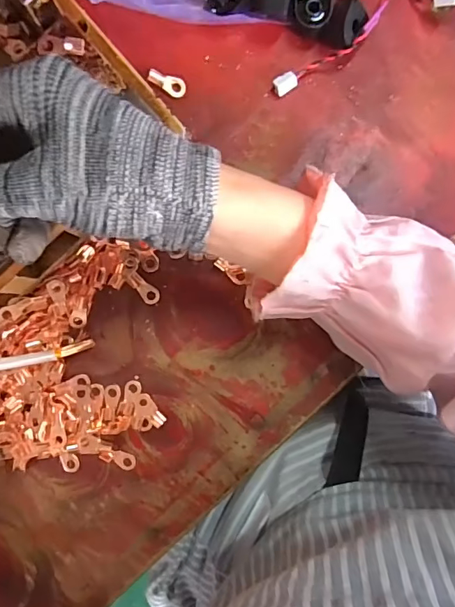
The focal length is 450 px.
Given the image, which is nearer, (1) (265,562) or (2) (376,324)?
(2) (376,324)

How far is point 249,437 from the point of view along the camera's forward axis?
12.53 inches

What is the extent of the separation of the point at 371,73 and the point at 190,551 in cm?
43.1

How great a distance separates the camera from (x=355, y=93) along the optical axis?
324mm

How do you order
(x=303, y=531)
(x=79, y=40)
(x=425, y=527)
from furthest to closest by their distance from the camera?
1. (x=303, y=531)
2. (x=79, y=40)
3. (x=425, y=527)

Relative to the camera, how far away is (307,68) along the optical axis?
322mm

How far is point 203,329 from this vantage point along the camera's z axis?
0.322 metres

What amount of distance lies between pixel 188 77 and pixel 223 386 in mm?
217

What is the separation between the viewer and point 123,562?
0.316 meters

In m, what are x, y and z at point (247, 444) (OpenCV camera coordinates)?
(0.014, 0.101, 0.318)

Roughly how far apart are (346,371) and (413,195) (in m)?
0.131

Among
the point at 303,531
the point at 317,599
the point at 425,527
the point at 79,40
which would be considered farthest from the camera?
the point at 303,531

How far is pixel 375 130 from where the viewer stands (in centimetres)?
32.4

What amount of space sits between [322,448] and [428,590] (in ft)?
0.633

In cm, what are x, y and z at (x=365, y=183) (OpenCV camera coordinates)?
(9.6, -8.2, 32.4)

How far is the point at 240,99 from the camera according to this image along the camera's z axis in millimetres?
325

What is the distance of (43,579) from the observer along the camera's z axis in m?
0.318

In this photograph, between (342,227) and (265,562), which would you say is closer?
(342,227)

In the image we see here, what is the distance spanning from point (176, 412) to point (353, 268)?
16.5 cm

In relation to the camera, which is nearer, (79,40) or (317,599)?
(317,599)

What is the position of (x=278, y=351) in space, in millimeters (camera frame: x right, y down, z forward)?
(36, 34, 320)

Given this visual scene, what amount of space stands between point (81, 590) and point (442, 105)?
42.8cm

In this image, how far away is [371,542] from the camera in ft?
0.756
